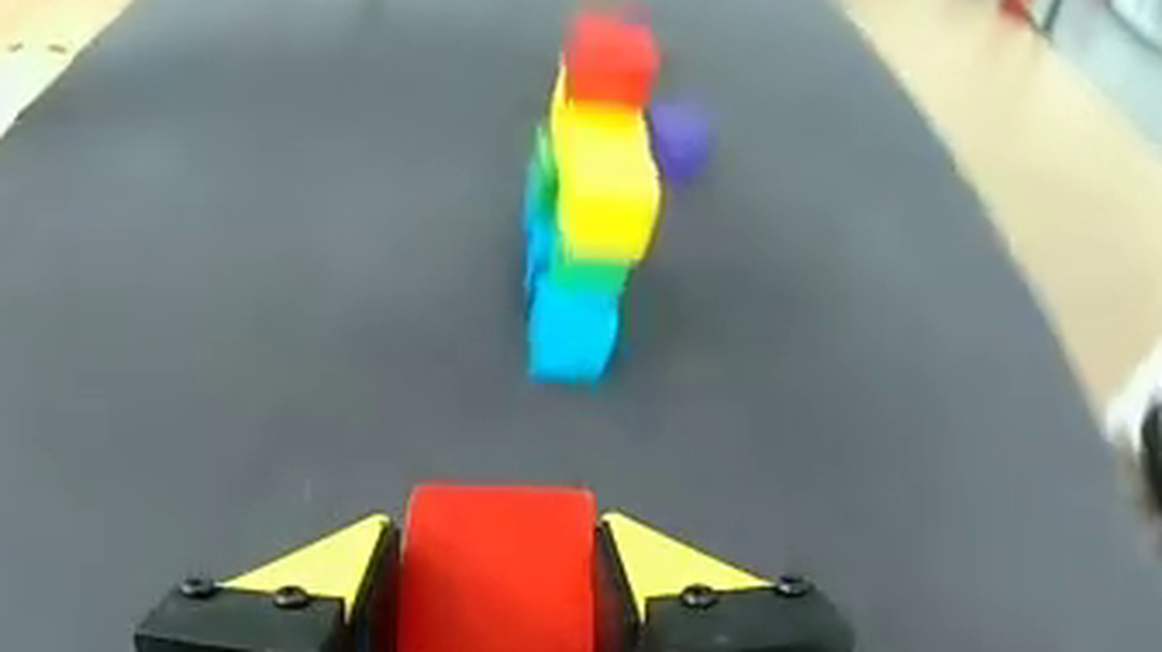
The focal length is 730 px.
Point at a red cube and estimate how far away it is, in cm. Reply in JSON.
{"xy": [612, 60], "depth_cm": 27.7}
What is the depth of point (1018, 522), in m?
0.27
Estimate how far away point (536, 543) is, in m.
0.11
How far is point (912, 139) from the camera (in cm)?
51.6
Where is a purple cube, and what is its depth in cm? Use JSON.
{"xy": [680, 132], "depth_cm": 40.9}
